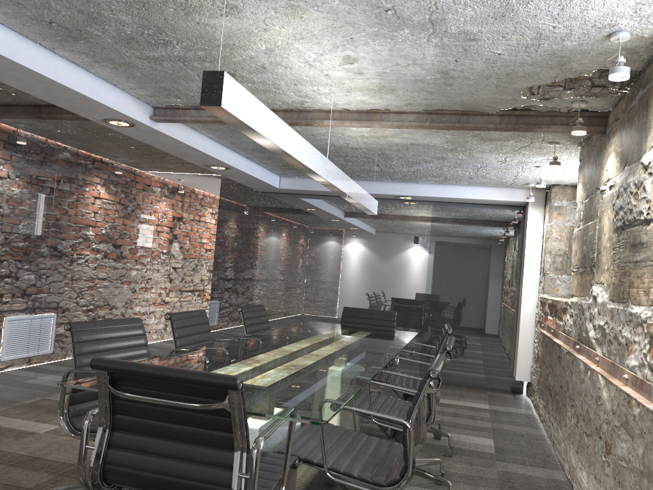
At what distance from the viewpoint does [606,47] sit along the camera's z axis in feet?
8.09

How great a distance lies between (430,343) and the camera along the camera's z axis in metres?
6.67

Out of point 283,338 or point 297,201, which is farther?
point 297,201

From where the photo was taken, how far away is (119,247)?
539cm

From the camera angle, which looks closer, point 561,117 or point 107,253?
point 561,117

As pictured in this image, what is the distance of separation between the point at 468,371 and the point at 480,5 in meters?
5.01

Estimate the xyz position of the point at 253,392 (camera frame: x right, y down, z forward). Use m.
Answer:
(-0.25, 0.51, 2.06)

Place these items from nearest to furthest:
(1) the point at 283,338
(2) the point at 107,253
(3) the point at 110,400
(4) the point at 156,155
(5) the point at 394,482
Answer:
1. (3) the point at 110,400
2. (5) the point at 394,482
3. (1) the point at 283,338
4. (2) the point at 107,253
5. (4) the point at 156,155

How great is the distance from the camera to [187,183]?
259 inches

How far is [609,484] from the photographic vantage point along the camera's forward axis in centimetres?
264

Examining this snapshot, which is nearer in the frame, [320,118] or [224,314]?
[320,118]

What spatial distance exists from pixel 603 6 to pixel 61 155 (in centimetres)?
386

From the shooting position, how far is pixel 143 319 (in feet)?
19.3

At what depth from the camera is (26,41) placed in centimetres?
293

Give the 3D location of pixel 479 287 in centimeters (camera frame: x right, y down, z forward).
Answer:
(167, 46, 658)

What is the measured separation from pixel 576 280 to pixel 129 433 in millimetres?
3104

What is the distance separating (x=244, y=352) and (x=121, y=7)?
1638 mm

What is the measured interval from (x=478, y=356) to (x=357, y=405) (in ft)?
12.3

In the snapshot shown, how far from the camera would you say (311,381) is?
7.71ft

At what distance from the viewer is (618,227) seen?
2.84 meters

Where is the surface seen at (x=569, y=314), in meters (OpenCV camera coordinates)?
(1.64, 0.47, 4.07)

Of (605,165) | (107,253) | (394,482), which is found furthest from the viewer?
(107,253)

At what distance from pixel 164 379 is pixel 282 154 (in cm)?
121
